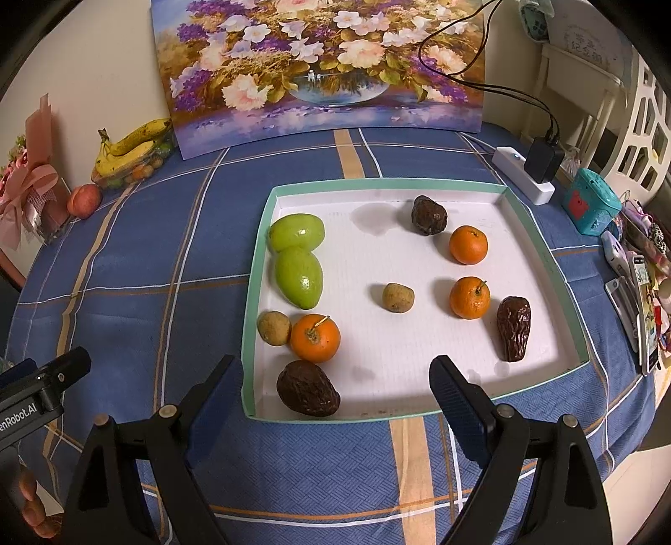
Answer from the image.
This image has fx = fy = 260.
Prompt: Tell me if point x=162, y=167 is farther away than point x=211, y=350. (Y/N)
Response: Y

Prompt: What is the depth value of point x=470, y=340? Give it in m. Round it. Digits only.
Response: 0.19

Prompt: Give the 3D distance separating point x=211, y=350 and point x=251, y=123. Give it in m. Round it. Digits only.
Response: 0.38

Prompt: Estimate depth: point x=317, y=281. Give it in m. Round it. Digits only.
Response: 0.20

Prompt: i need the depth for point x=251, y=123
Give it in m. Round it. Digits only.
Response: 0.37

